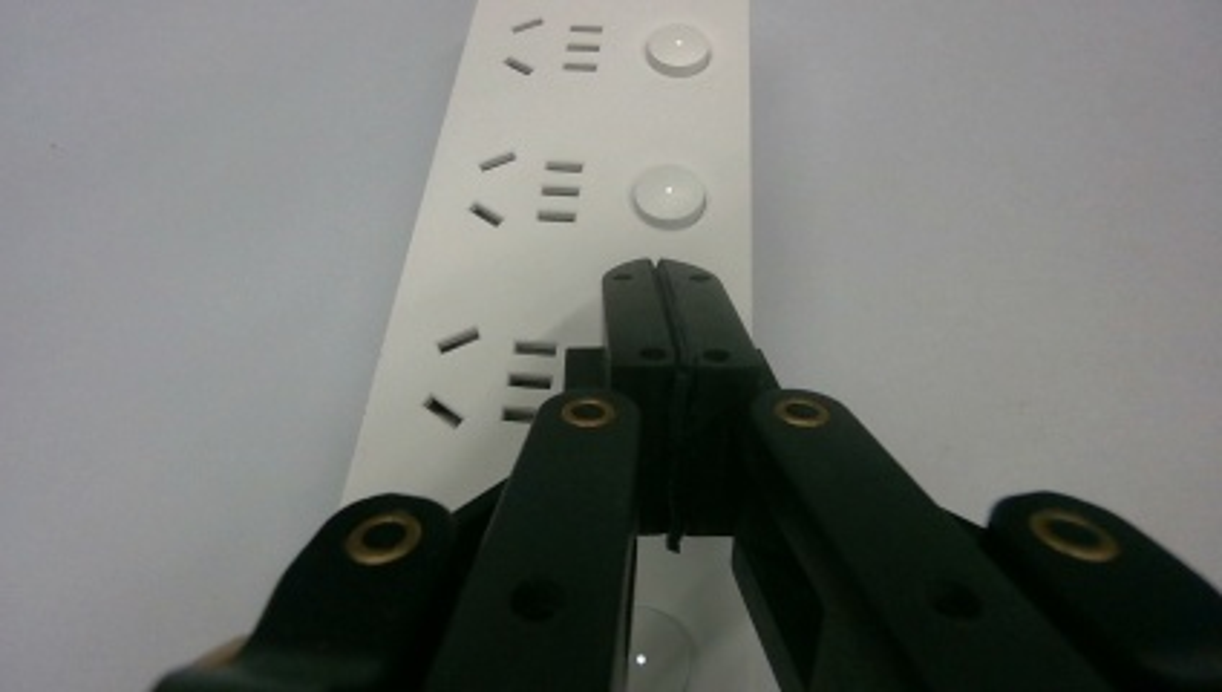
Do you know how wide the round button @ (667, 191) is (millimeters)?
14
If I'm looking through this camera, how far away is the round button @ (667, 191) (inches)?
5.1
